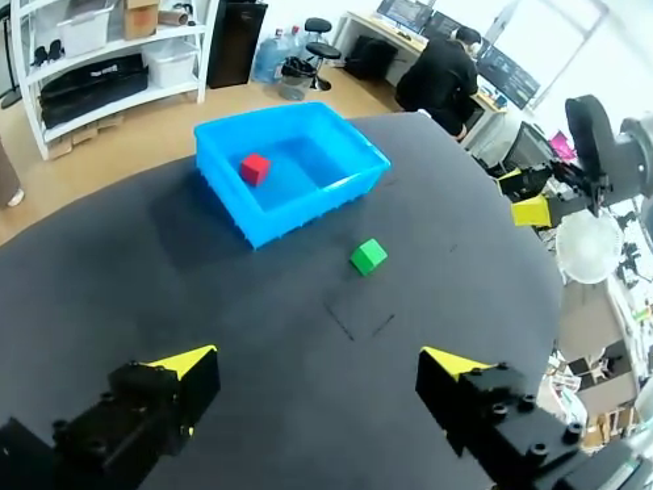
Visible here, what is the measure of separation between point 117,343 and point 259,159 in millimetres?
282

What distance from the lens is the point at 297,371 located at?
10.26 inches

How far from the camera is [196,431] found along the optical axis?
0.193 metres

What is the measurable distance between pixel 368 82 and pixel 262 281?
9.612 ft

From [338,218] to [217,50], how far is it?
1.748 m

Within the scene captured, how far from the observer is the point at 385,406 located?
26.7cm

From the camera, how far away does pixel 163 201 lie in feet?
1.006

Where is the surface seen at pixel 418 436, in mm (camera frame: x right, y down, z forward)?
(111, 225, 256)

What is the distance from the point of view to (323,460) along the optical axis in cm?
21.6

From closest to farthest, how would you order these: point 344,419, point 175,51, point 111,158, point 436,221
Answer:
point 344,419 → point 436,221 → point 111,158 → point 175,51

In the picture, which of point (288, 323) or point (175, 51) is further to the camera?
point (175, 51)

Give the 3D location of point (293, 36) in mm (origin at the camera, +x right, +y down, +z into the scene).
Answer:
(-248, -1692, 1758)

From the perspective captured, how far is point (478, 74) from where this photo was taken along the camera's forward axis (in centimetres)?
195.4

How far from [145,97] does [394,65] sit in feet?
8.070

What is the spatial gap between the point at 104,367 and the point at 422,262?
433 millimetres

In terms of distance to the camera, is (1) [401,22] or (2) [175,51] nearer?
(2) [175,51]

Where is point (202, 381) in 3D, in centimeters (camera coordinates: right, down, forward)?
(-4.8, 5.3, 9.0)

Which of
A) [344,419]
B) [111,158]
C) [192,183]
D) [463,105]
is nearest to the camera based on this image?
[344,419]

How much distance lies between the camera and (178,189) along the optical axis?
1.060 ft

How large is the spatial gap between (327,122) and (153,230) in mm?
311

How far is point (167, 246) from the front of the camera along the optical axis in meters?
0.279

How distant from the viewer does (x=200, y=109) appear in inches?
57.91

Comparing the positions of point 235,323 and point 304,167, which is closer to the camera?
point 235,323
